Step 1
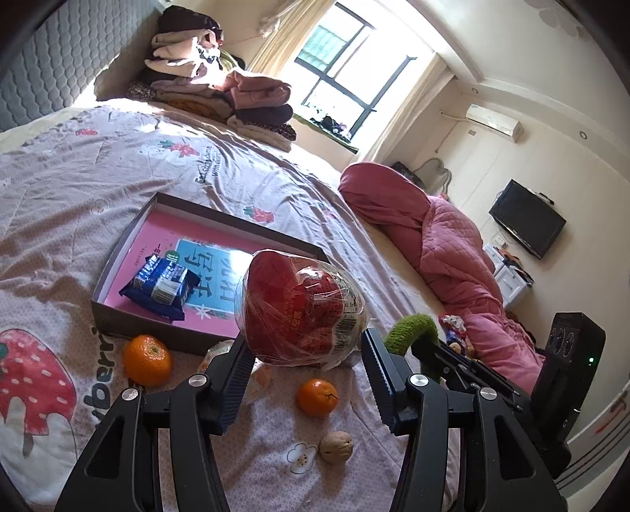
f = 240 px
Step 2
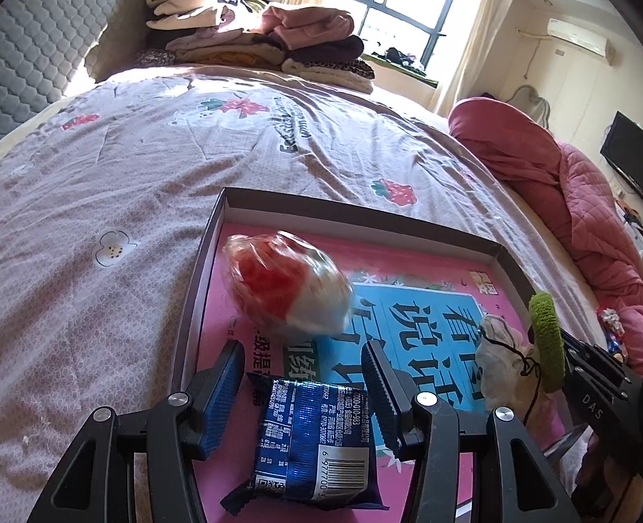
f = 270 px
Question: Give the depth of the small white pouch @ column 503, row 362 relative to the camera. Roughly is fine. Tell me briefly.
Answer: Roughly 142mm.

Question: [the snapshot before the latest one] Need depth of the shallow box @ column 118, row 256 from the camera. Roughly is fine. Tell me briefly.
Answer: 194mm.

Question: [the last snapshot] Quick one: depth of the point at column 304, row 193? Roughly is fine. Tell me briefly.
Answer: Estimated at 268mm.

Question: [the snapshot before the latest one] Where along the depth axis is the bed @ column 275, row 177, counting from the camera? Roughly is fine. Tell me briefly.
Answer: 685mm from the camera.

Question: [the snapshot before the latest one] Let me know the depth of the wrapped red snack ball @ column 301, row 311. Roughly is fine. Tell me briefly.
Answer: 92mm.

